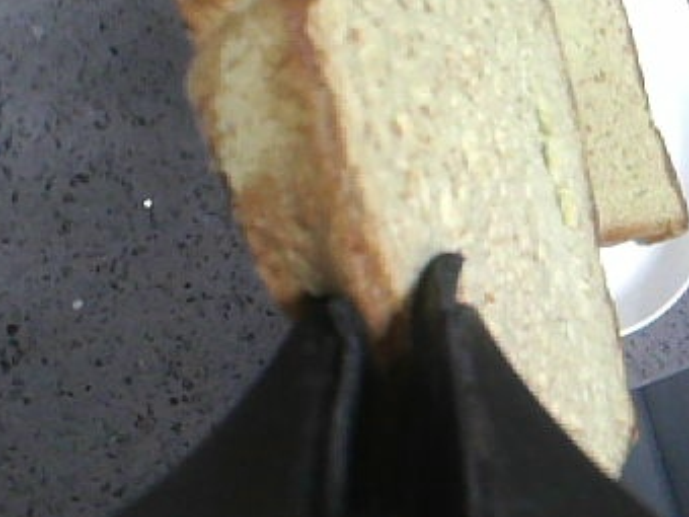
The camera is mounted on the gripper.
greater camera distance (point x=430, y=447, point x=566, y=132): point x=566, y=132
point x=533, y=165 z-depth (inches): 6.1
point x=173, y=240 to point x=39, y=177 straight line (inches): 1.5
closer: point x=39, y=177 or point x=617, y=511: point x=617, y=511
point x=173, y=240 z-depth (inches): 10.6
point x=230, y=339 distance from lens (inches): 10.7
